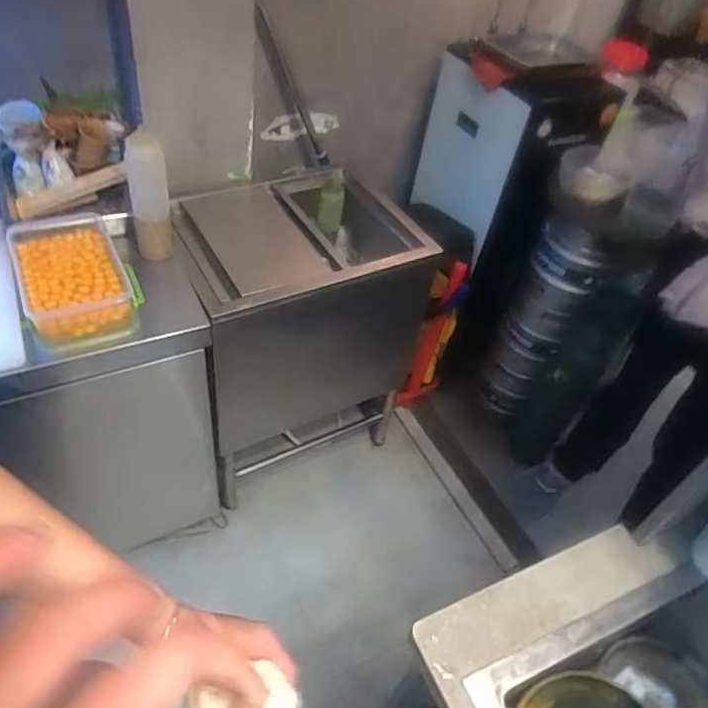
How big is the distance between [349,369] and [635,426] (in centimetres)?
100.2

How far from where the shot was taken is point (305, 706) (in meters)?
1.515

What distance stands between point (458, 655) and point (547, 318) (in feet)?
4.694

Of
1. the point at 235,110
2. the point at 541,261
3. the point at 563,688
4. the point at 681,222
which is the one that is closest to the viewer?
the point at 563,688

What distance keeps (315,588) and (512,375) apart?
105.5cm

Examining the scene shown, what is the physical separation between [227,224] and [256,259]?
12.4 cm

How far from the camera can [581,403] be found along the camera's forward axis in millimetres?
2068

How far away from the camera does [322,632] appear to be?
1640 millimetres

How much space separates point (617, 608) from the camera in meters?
0.870

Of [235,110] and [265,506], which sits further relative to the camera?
[265,506]

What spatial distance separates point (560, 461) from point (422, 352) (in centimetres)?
65.5

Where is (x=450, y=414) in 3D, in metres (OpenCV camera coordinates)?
(0.388, 0.243, 2.330)

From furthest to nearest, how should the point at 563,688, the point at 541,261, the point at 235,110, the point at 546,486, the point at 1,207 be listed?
the point at 546,486
the point at 541,261
the point at 235,110
the point at 1,207
the point at 563,688

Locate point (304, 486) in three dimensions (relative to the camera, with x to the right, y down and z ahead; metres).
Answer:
(-0.176, 0.465, 2.025)

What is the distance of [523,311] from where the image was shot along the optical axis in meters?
2.055

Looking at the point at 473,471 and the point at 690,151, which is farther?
the point at 473,471

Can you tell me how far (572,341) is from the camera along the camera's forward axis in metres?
2.006

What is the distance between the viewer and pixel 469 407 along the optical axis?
229.9 cm

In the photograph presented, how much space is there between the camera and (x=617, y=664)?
113.7cm

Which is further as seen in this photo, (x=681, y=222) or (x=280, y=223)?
(x=280, y=223)

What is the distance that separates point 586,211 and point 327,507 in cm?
125.0

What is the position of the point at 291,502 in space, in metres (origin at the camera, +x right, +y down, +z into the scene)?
(-0.216, 0.508, 1.975)

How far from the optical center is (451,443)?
232.7cm
